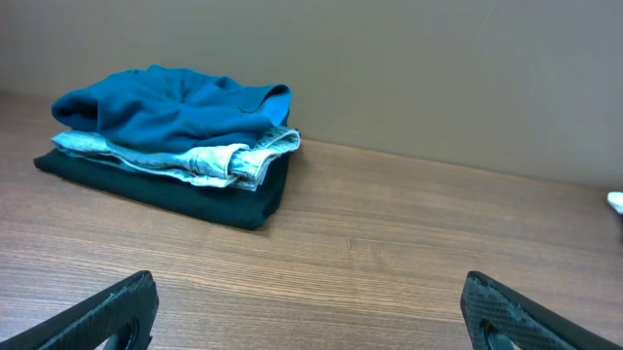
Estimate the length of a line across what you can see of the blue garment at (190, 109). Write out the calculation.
True size ≈ 28.6 cm
Endpoints: (52, 109), (288, 109)
Size in the image = 288 − 52 = 236 px
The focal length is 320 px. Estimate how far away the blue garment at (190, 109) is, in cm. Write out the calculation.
Distance = focal length × true size ÷ size in the image = 320 × 28.6 ÷ 236 = 38.8 cm
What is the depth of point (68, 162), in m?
0.387
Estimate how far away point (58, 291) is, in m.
0.263
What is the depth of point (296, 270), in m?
0.330
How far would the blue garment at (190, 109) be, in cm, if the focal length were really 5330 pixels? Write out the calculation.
Distance = focal length × true size ÷ size in the image = 5330 × 28.6 ÷ 236 = 645.9 cm
